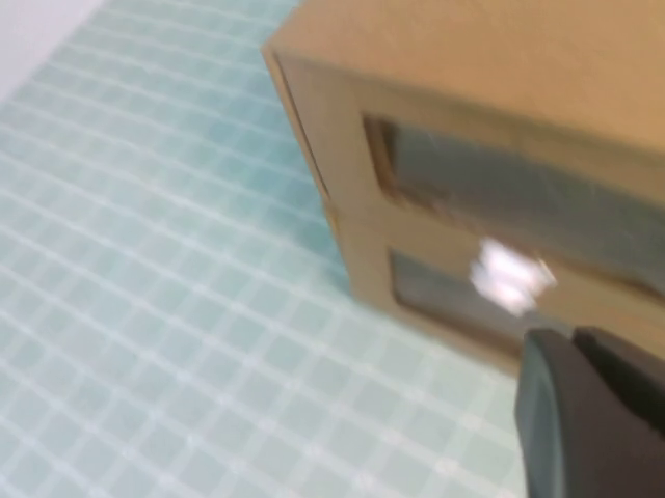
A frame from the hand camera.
depth reading for the surface at (425, 271) = 17.8 inches
the surface at (425, 271)–the surface at (619, 263) distance = 5.8 inches
far object the surface at (178, 324) vs the surface at (619, 263) = the surface at (178, 324)
depth of the surface at (582, 300) = 14.0 inches
